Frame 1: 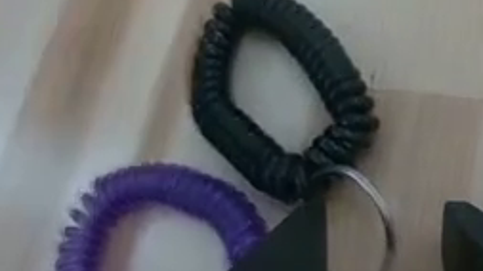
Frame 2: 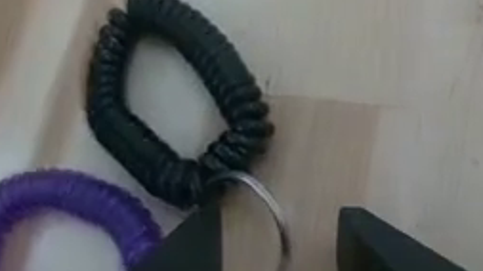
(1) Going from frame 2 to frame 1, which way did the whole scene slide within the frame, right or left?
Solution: Right
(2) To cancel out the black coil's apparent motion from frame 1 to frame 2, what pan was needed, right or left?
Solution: Left
